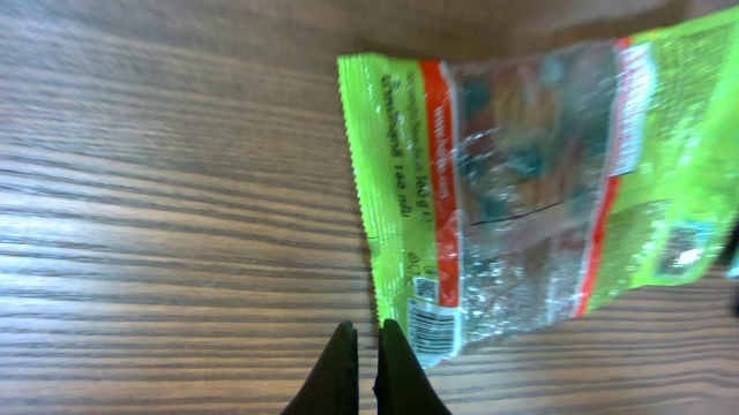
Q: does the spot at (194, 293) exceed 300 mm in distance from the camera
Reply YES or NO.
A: NO
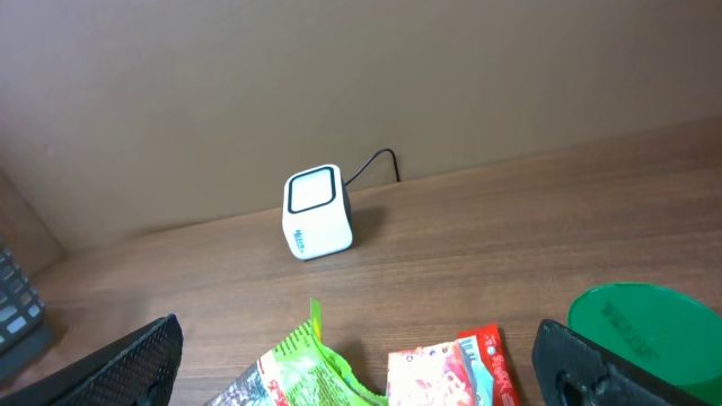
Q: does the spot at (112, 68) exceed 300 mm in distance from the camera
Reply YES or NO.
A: YES
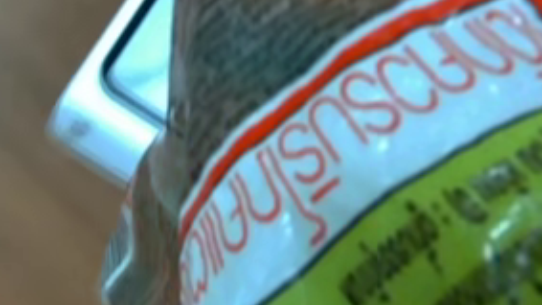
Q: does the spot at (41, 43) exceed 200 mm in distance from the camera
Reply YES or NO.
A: YES
